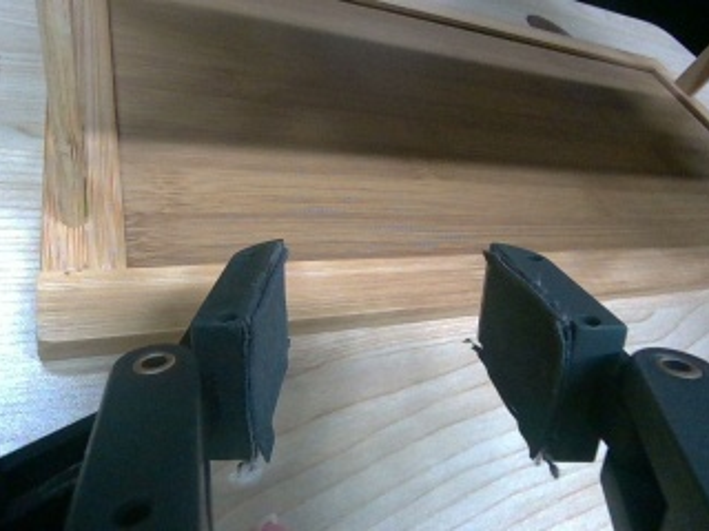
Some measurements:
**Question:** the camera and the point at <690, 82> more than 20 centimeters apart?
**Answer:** yes

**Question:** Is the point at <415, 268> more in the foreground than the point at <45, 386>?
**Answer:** no

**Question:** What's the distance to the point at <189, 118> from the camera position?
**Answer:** 17.5 centimeters

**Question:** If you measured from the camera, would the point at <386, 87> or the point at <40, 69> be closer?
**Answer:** the point at <40, 69>

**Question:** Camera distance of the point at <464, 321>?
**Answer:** 17.1 centimeters

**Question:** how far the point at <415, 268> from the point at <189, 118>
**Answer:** 9.9 centimeters

